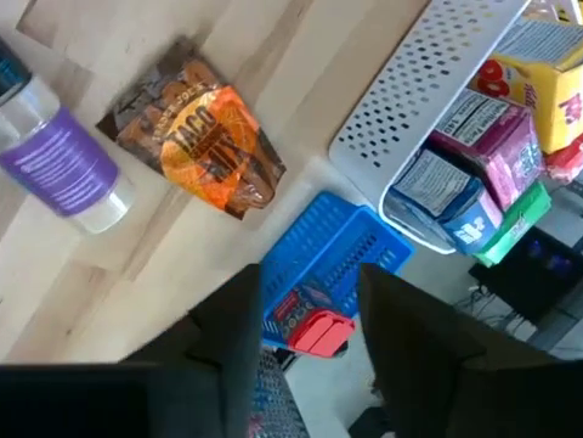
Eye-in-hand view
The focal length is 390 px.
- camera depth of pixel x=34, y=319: 11.6 inches
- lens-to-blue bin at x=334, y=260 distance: 16.7 inches
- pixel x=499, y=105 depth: 9.7 inches
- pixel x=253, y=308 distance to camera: 3.3 inches
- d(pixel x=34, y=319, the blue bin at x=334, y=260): 10.9 inches
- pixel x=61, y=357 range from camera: 12.8 inches
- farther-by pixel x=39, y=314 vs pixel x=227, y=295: 8.3 inches
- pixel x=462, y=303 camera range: 109.8 inches
